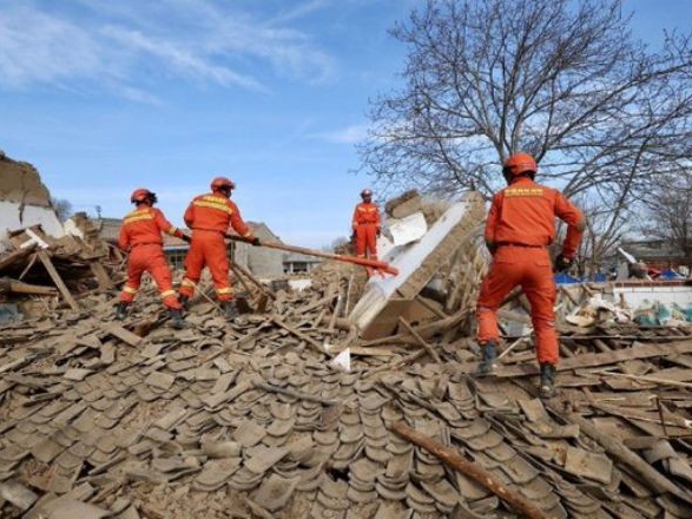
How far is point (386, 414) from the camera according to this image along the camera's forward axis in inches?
149

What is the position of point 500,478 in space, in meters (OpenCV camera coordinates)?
(1.05, 1.49, 3.01)

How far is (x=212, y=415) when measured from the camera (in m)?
4.13

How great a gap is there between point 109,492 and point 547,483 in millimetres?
3072

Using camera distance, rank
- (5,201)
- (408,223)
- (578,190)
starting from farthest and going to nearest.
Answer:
(578,190) → (5,201) → (408,223)

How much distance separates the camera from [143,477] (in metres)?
3.26

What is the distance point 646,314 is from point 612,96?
6602mm

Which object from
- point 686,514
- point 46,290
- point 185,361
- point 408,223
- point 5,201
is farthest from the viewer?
point 5,201

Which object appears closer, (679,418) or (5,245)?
(679,418)

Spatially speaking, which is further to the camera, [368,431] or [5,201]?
[5,201]

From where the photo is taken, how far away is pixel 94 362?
5.37 metres

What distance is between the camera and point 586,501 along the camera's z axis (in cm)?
279

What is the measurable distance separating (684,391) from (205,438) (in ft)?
14.1

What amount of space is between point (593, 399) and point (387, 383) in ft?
6.01

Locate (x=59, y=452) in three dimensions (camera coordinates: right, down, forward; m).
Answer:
(-2.56, 1.72, 4.06)

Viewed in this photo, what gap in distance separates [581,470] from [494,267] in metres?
1.73

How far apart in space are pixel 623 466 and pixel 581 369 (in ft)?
4.60

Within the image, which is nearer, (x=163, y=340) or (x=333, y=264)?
(x=163, y=340)

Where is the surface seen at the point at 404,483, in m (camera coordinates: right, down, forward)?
(0.40, 1.52, 3.03)

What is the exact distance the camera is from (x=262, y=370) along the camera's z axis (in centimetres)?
498

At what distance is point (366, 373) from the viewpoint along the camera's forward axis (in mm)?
4777

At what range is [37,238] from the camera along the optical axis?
31.4 ft

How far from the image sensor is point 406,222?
6639 mm
